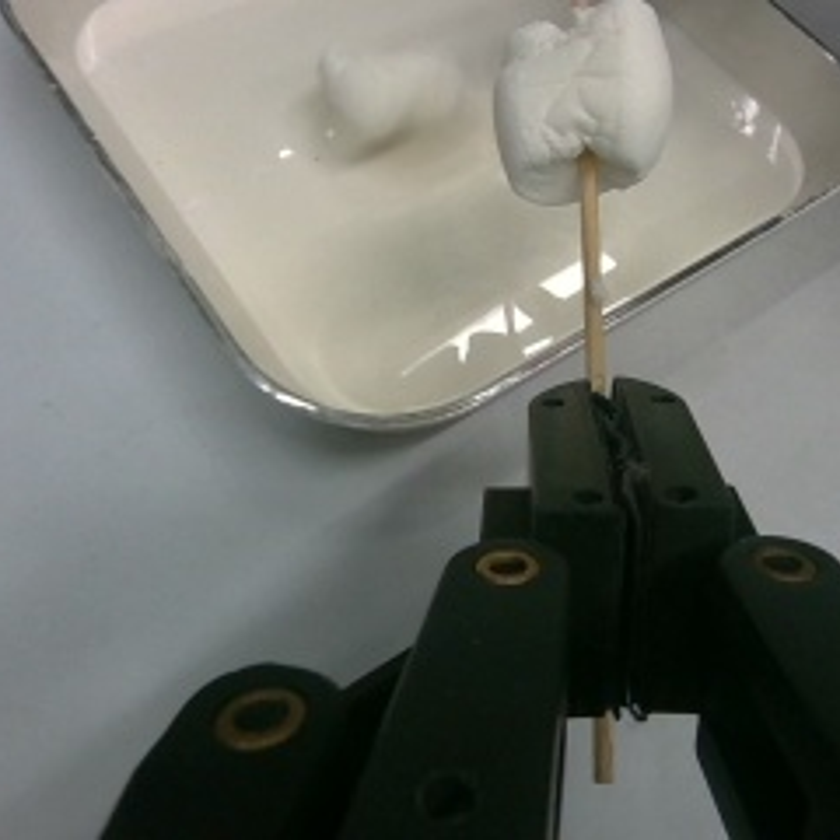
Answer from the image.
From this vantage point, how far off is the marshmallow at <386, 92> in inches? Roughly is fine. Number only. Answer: 7
